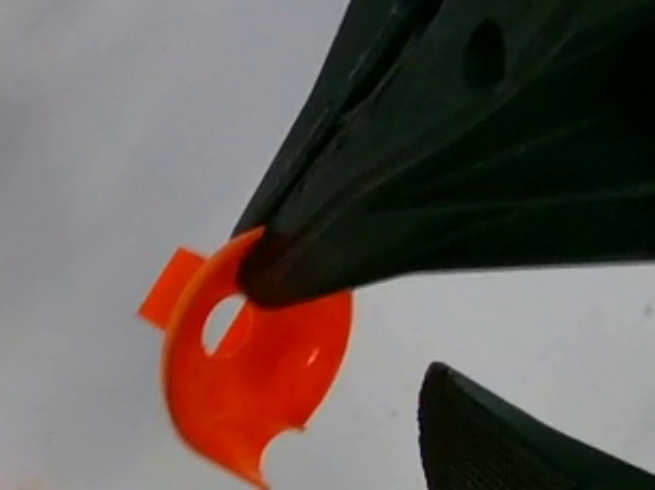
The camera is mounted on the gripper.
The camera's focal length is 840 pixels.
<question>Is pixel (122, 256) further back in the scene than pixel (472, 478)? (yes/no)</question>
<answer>Yes.</answer>
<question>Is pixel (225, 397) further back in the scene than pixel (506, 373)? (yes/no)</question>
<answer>No.</answer>
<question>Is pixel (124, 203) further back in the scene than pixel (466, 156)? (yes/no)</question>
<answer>Yes.</answer>
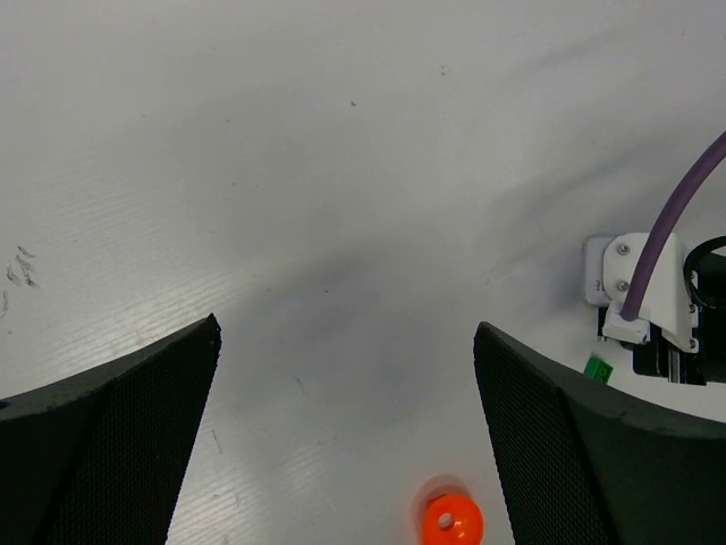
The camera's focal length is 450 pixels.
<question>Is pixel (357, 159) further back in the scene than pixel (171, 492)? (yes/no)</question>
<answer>Yes.</answer>
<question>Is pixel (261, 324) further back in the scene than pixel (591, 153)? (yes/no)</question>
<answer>No.</answer>
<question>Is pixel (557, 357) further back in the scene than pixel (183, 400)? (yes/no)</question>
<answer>Yes.</answer>
